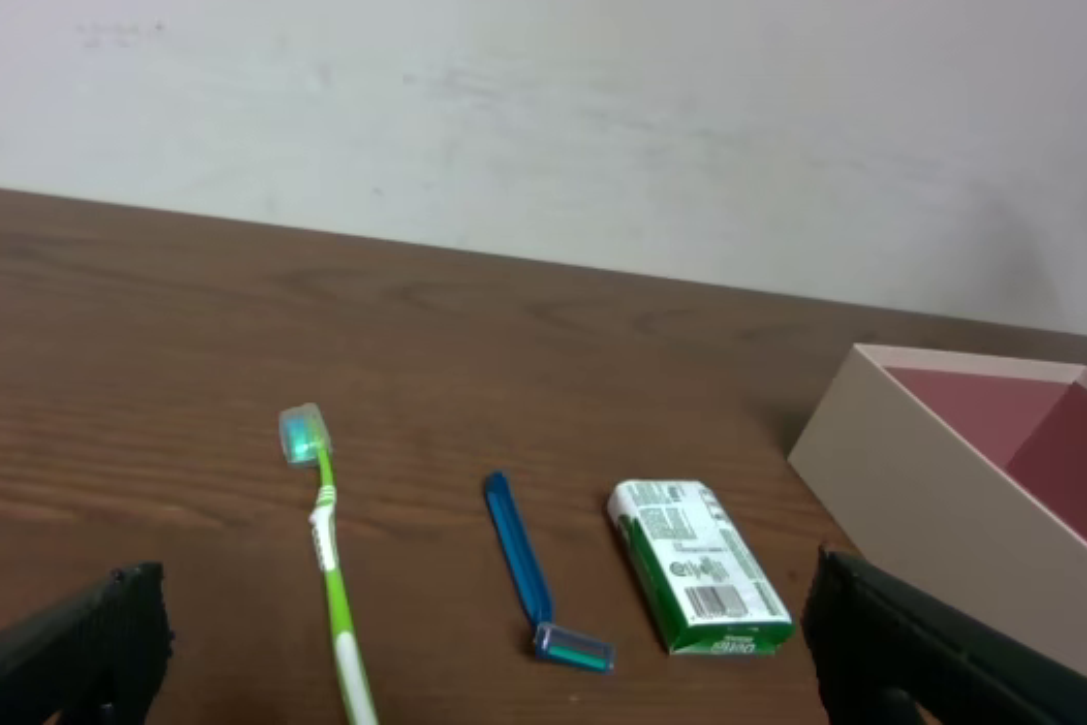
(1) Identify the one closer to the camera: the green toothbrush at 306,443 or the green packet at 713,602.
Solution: the green packet
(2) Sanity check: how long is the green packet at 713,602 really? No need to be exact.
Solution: about 89 millimetres
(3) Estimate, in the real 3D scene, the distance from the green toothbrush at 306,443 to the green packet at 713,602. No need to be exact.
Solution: about 207 millimetres
